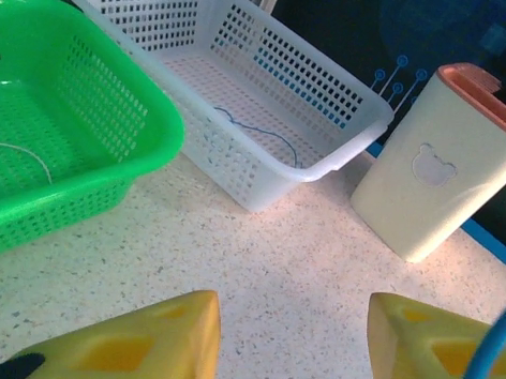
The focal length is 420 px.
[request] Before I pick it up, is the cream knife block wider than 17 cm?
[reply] Nope.
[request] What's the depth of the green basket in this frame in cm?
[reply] 41.5 cm or so.
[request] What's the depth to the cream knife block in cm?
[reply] Its depth is about 44.0 cm.
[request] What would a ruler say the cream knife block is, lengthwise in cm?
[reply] I'd say 20.4 cm.
